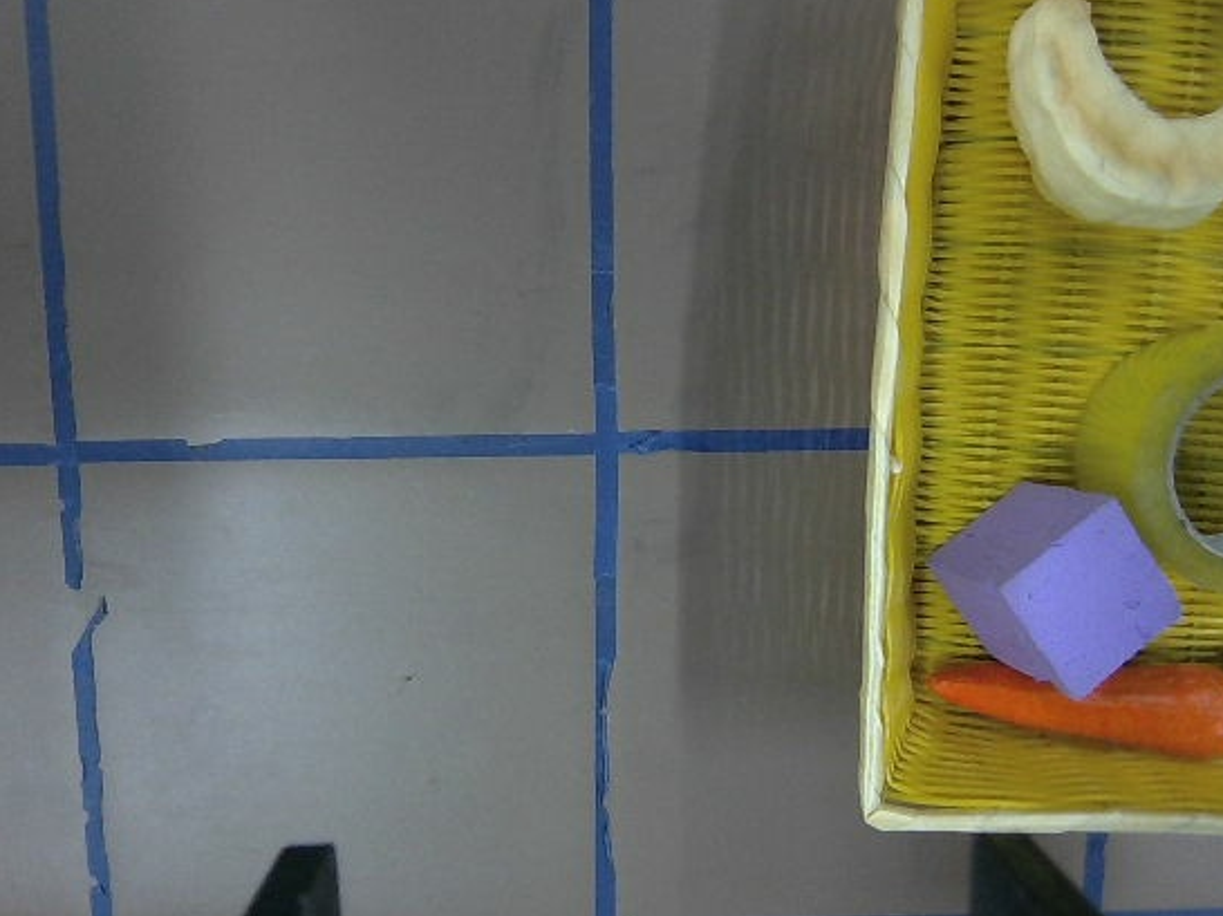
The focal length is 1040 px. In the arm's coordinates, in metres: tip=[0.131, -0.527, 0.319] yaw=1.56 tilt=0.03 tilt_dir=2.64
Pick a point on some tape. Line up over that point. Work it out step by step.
Tape: at (1141, 408)
Where the gripper would land: (593, 561)
Error right in the image ≈ 0.224 m
Error up in the image ≈ 0.064 m
Image right, in the arm's axes = (cos(yaw), sin(yaw)) = (cos(1.56), sin(1.56)) = (0.011, 1.000)
Image up, in the arm's axes = (-sin(yaw), cos(yaw)) = (-1.000, 0.011)
Move = error right × image right + error up × image up = 0.224 × (0.011, 1.000) + 0.064 × (-1.000, 0.011) = (-0.062, 0.225) m
Target = tip + move = (0.131, -0.527) + (-0.062, 0.225) = (0.069, -0.302) m
Length of the move = √((-0.062)² + 0.225²) = 0.233 m
Lined up before moving (within 0.02 m)? 0.233 ≥ 0.02, so no
